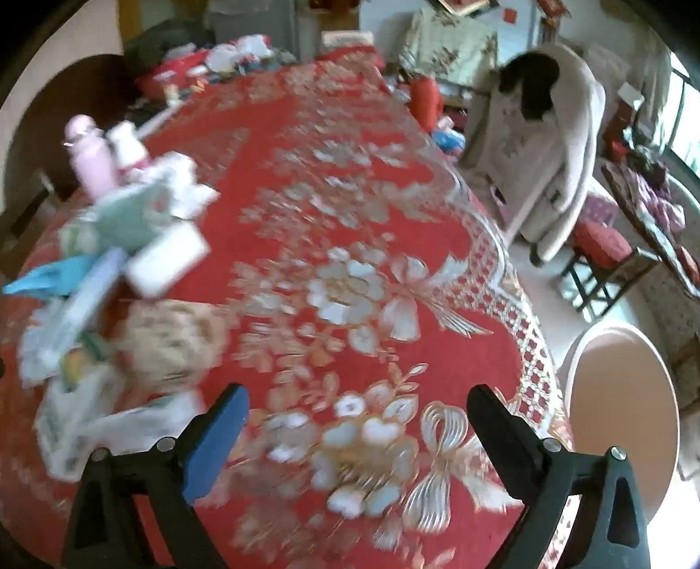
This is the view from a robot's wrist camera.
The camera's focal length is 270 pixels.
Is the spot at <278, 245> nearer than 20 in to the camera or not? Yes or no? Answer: Yes
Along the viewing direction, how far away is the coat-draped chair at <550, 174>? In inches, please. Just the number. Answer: 18.9
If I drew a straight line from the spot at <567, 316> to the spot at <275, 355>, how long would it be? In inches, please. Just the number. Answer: 55.4
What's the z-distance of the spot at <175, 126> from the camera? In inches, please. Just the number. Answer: 22.4
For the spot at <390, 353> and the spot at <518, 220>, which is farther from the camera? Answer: spot at <518, 220>
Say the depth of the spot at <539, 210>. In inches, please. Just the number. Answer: 22.6
